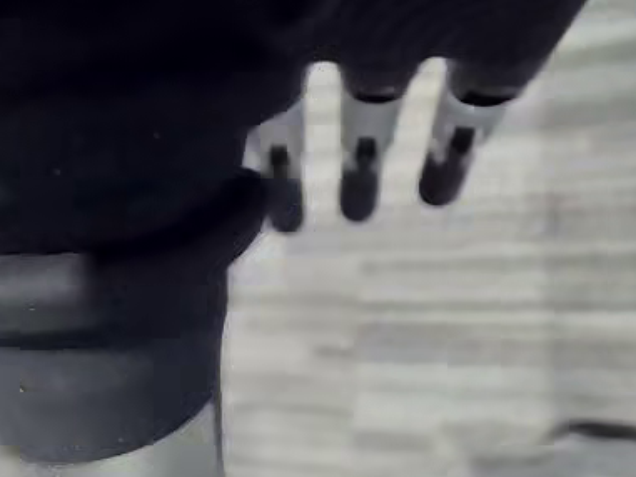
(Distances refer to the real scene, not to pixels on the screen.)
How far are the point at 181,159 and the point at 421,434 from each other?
0.545 metres

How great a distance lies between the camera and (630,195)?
55.0 cm

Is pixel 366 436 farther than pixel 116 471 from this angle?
Yes

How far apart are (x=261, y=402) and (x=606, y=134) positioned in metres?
0.515

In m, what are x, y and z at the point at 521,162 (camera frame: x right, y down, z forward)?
(0.241, -0.089, 0.603)

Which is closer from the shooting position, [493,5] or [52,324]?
[52,324]

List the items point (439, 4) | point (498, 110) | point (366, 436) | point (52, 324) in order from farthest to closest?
point (366, 436), point (498, 110), point (439, 4), point (52, 324)

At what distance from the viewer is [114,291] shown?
2.26 inches

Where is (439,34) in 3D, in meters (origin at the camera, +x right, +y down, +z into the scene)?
(0.020, -0.033, 0.084)

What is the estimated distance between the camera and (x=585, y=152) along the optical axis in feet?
1.908

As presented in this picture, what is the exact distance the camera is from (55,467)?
70mm

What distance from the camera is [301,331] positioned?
62.7 cm

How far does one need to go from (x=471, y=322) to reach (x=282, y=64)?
1.769 feet

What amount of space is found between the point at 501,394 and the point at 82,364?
21.10 inches

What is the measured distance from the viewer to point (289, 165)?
0.147 metres

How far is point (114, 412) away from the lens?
0.218 feet

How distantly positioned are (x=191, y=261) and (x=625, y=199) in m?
0.603

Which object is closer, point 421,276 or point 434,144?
point 434,144

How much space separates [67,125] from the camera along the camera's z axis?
0.049 meters

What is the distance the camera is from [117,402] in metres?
0.066

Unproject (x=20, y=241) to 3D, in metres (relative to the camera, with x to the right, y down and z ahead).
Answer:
(-0.032, 0.000, 0.055)

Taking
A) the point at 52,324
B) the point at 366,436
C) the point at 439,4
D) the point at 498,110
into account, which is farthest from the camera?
the point at 366,436
